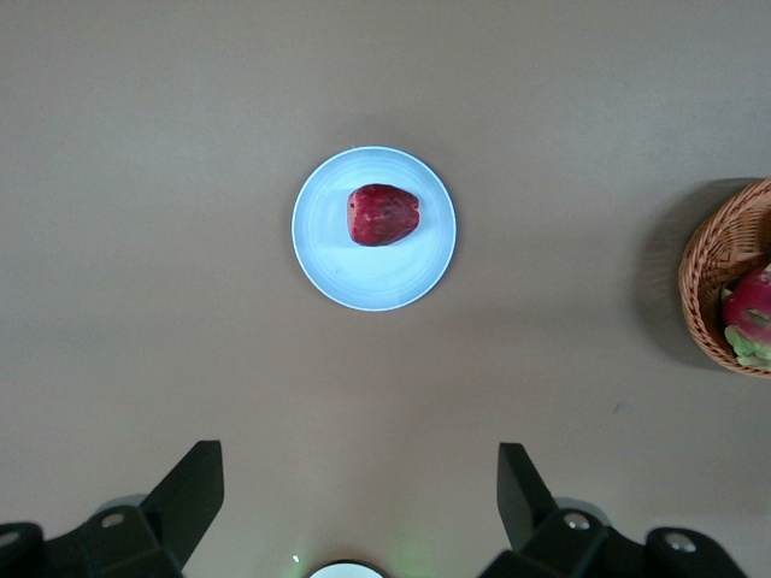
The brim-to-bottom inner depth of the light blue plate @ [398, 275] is 1.6cm.
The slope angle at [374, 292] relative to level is 22°.
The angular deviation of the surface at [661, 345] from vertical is 90°.
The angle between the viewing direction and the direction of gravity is 12°.
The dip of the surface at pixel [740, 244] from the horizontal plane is 9°.
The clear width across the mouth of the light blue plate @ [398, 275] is 18.6cm.
